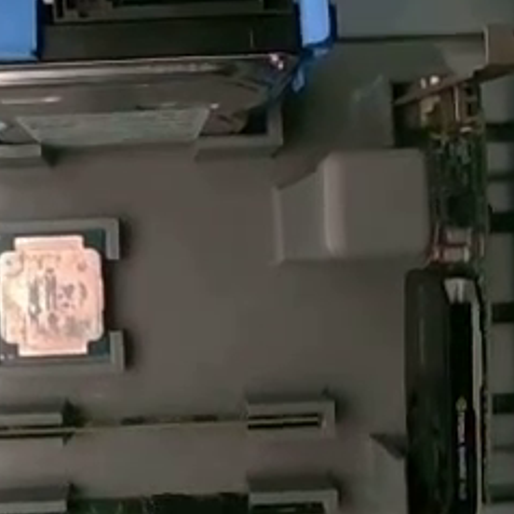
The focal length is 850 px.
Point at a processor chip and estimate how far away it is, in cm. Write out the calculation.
Position in the image: (50, 296)
Edge pixels: (48, 235), (52, 354)
Span in pixels = sqrt((52 - 48)^2 + (354 - 235)^2) = 119 px
Real span: about 4.9 cm
Depth = focal length * real span / span in pixels = 850 * 4.9 / 119 = 35.0 cm
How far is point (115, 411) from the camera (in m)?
0.36
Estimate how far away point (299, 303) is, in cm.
36.2
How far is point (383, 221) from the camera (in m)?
0.23
